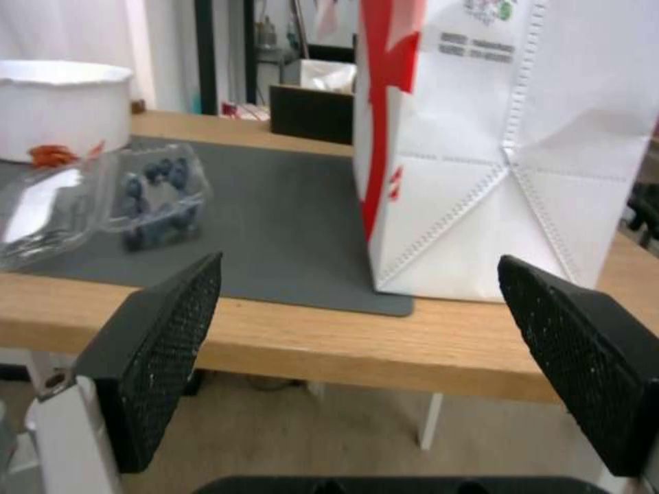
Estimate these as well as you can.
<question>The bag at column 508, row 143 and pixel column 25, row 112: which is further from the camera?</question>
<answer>pixel column 25, row 112</answer>
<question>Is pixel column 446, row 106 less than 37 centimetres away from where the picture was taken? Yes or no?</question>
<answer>yes</answer>
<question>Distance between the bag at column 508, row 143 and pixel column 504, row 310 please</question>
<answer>~11.3 centimetres</answer>
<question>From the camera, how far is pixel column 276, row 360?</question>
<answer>~25.0 centimetres</answer>
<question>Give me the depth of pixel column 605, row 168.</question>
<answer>~25.8 centimetres</answer>
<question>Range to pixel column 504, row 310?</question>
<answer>~29.7 centimetres</answer>
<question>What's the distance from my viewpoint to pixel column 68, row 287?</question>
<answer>~28.3 centimetres</answer>
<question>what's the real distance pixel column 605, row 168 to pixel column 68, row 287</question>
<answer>~45.0 centimetres</answer>
